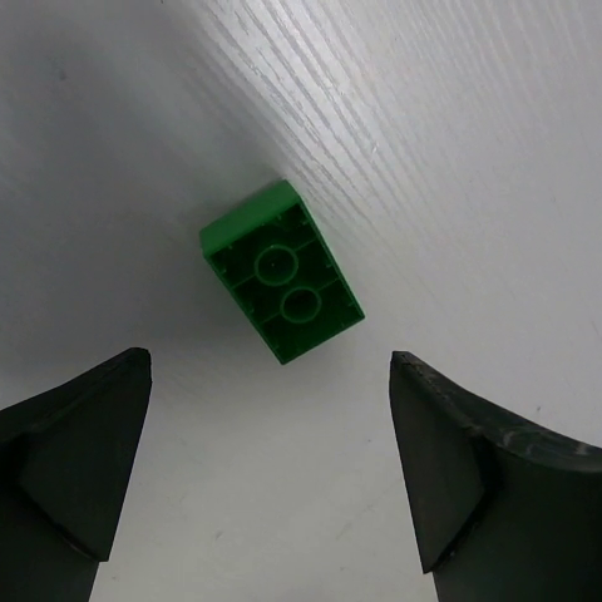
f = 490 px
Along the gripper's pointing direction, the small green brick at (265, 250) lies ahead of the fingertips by 0.022m.
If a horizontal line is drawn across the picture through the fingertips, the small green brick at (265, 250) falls above it.
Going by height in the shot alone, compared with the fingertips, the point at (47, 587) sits lower.
